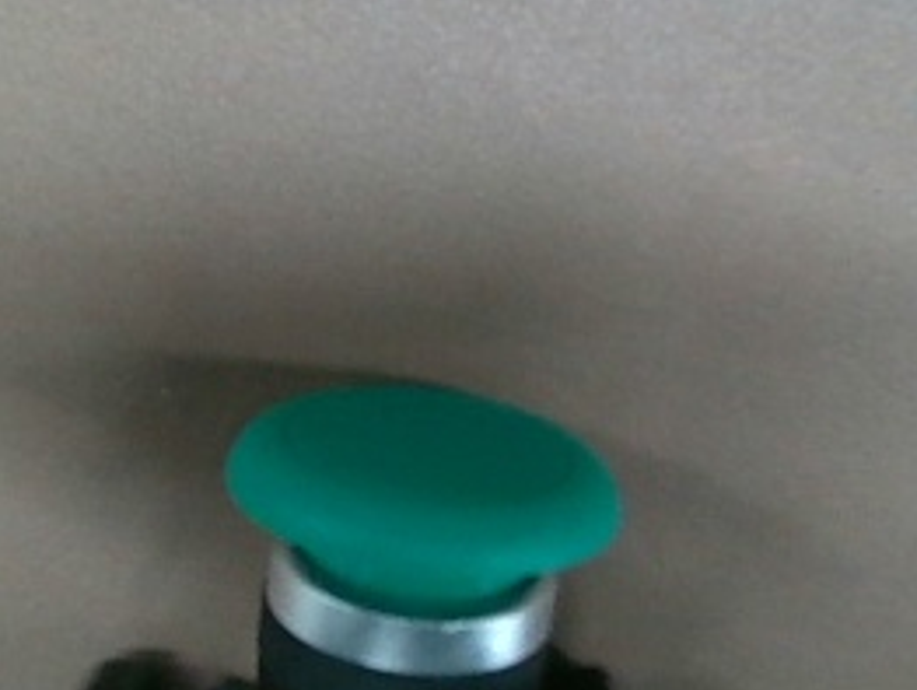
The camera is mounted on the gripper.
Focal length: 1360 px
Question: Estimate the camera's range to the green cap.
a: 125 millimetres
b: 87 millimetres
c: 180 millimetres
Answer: a

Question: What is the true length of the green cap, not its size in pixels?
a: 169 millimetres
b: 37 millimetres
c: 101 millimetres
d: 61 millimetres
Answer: b

